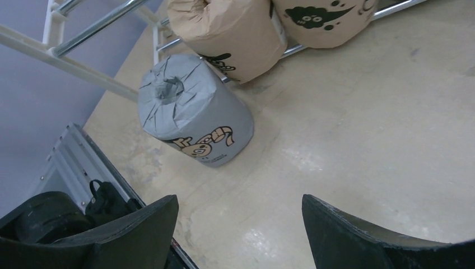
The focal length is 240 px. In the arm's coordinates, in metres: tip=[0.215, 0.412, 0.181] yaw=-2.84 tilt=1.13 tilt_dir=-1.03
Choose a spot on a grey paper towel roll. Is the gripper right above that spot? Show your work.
Grey paper towel roll: at (193, 115)
Where the gripper would land: (301, 209)
Offset right in the picture: about -0.066 m
Offset up in the picture: about 0.083 m
Picture right, in the arm's axes = (cos(yaw), sin(yaw)) = (cos(-2.84), sin(-2.84)) = (-0.955, -0.297)
Picture up, in the arm's axes = (-sin(yaw), cos(yaw)) = (0.297, -0.955)
Move = offset right * picture right + offset up * picture up = -0.066 * (-0.955, -0.297) + 0.083 * (0.297, -0.955) = (0.088, -0.060) m
New position = tip + move = (0.215, 0.412) + (0.088, -0.060) = (0.303, 0.352) m
Distance to move = sqrt(0.088^2 + (-0.060)^2) = 0.107 m
Lined up (within 0.02 m)? 0.107 >= 0.02, so no
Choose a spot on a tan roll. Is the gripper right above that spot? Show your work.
Tan roll: at (229, 29)
Where the gripper would land: (301, 209)
Offset right in the picture: about -0.022 m
Offset up in the picture: about 0.159 m
Picture right, in the arm's axes = (cos(yaw), sin(yaw)) = (cos(-2.84), sin(-2.84)) = (-0.955, -0.297)
Picture up, in the arm's axes = (-sin(yaw), cos(yaw)) = (0.297, -0.955)
Move = offset right * picture right + offset up * picture up = -0.022 * (-0.955, -0.297) + 0.159 * (0.297, -0.955) = (0.068, -0.145) m
New position = tip + move = (0.215, 0.412) + (0.068, -0.145) = (0.283, 0.267) m
Distance to move = sqrt(0.068^2 + (-0.145)^2) = 0.160 m
Lined up (within 0.02 m)? 0.160 >= 0.02, so no
